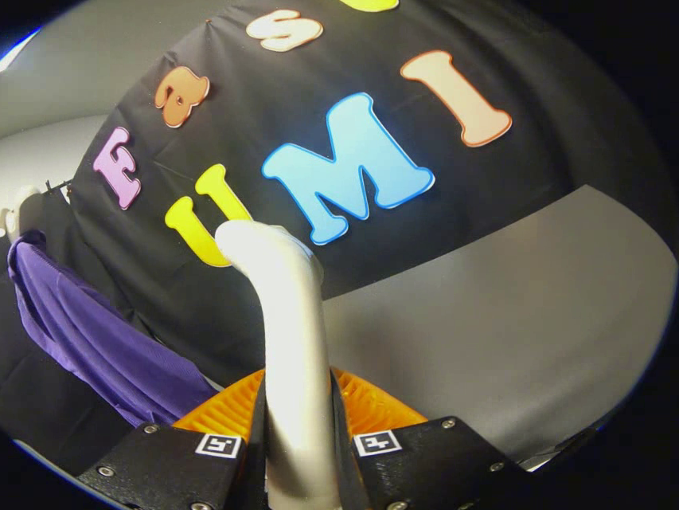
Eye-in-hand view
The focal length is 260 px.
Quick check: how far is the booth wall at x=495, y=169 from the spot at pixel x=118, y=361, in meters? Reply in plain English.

The booth wall at x=495, y=169 and the spot at pixel x=118, y=361 sit about 0.818 m from each other.

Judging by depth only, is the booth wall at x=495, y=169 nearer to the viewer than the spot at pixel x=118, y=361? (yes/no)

No

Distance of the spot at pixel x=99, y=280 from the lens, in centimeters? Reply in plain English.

In camera coordinates, the spot at pixel x=99, y=280 has a depth of 78.8 cm.

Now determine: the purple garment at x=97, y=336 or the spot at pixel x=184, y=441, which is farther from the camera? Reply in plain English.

When the purple garment at x=97, y=336 and the spot at pixel x=184, y=441 are compared by camera distance, the farther is the purple garment at x=97, y=336.

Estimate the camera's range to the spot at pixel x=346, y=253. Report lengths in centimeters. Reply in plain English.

Seen from the camera, the spot at pixel x=346, y=253 lies at a depth of 68.8 cm.

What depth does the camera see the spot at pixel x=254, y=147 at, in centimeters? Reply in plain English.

Looking through the camera, the spot at pixel x=254, y=147 is about 61.8 cm away.

